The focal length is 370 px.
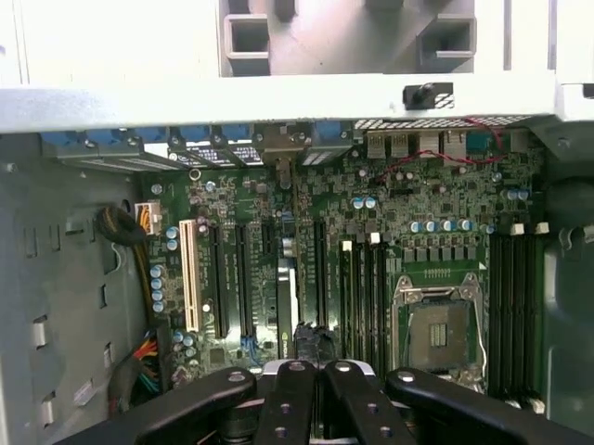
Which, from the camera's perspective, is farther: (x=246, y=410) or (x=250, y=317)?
(x=250, y=317)

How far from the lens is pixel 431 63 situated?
0.280m

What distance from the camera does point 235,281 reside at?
292 mm

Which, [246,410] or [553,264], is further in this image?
[553,264]

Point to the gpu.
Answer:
(284, 298)

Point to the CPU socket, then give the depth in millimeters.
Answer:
(436, 334), 301 millimeters

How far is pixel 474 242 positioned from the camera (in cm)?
29.7

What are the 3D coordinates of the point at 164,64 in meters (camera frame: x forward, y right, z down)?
(0.298, -0.108, -0.134)

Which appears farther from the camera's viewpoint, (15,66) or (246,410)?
(15,66)

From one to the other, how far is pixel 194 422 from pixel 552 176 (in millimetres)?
314

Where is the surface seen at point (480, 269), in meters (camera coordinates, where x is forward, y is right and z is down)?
(0.299, 0.151, 0.035)

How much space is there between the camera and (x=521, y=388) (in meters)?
0.306

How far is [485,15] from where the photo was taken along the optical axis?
0.305 meters

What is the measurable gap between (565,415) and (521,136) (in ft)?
0.733

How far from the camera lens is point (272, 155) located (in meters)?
0.198

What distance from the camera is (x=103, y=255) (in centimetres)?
23.3

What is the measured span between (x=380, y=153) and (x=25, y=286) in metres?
0.230

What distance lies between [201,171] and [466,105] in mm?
201

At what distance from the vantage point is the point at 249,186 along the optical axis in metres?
0.286
